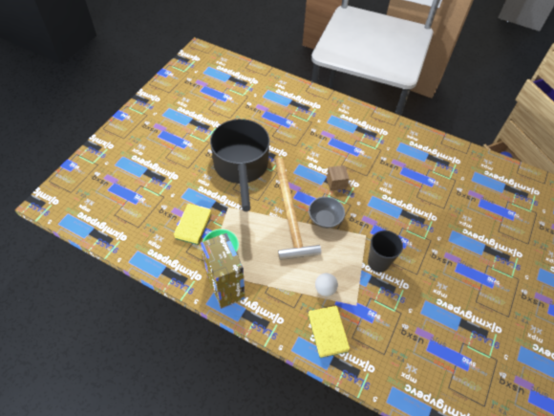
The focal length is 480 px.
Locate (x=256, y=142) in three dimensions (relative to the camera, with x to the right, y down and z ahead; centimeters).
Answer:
(-6.3, -19.9, 145.8)

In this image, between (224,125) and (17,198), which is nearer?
(224,125)

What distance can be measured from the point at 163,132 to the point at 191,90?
205mm

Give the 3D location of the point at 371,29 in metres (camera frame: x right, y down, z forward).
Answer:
(0.408, -0.774, 2.065)

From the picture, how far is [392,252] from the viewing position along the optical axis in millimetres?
1224

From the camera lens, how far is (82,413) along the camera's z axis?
62.24 inches

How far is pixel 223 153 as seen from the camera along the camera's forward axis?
1441 mm

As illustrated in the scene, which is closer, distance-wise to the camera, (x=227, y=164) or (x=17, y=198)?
(x=227, y=164)

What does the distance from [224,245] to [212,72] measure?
81.1 cm

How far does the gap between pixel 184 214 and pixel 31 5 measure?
1.689 meters

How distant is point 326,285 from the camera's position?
3.775ft

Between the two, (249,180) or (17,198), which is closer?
(249,180)

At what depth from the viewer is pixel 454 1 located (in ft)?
6.819

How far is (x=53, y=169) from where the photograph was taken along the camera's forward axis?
84.76 inches

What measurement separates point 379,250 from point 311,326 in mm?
278

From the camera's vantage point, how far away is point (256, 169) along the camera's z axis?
4.439 feet

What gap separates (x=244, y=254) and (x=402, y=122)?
2.297ft

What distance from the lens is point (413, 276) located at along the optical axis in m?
1.233

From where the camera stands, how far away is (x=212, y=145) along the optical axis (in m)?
1.379

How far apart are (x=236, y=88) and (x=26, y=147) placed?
1.210m

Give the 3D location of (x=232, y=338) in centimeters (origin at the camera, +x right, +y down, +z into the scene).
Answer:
(-16.3, 47.7, 174.4)
